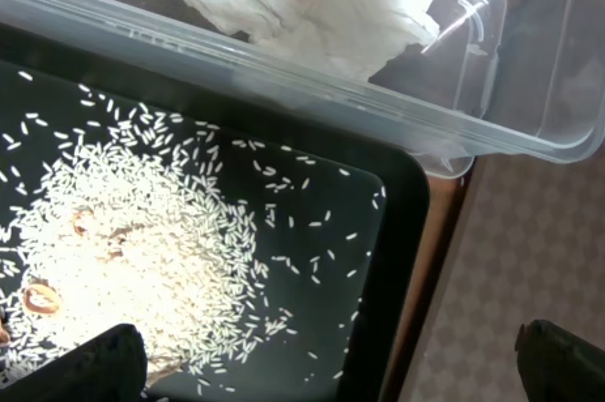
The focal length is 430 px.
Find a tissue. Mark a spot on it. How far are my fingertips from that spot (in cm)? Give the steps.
Where the fingertips would meet: at (324, 345), depth: about 9.5 cm
Tissue: at (332, 12), depth: about 23.5 cm
Forward = object depth - fingertip depth = 23.5 - 9.5 = 14.0 cm
Right of the fingertips: about 0.3 cm
Down from the fingertips: about -13.6 cm
Straight-line distance = sqrt(forward^2 + right^2 + down^2) = sqrt(14.0^2 + 0.3^2 + (-13.6)^2) = 19.5 cm
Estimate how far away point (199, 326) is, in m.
0.242
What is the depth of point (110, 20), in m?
0.144
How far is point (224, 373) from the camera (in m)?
0.245
